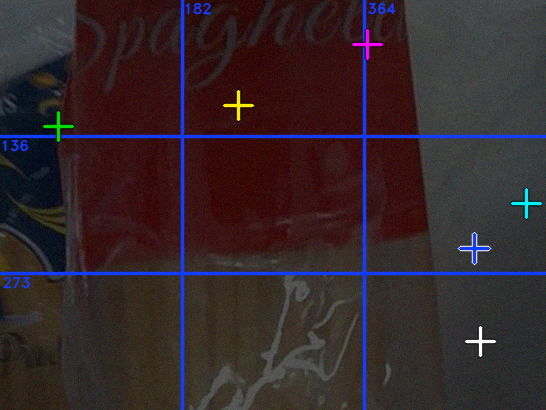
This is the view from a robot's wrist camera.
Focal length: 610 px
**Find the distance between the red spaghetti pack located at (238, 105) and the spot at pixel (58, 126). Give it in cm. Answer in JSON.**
{"estimate_cm": 14.7}

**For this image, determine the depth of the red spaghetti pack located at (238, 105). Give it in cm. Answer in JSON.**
{"estimate_cm": 5.2}

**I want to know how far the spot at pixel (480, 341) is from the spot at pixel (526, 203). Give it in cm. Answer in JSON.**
{"estimate_cm": 4.4}

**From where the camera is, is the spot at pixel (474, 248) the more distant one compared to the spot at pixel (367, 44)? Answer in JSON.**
{"estimate": true}

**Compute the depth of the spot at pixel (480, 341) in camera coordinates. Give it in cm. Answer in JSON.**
{"estimate_cm": 19.0}

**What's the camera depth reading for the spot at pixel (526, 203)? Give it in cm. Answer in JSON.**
{"estimate_cm": 18.7}

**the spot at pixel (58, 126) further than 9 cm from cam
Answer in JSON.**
{"estimate": true}

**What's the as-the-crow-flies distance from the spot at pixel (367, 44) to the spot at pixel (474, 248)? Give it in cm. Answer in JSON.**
{"estimate_cm": 14.8}

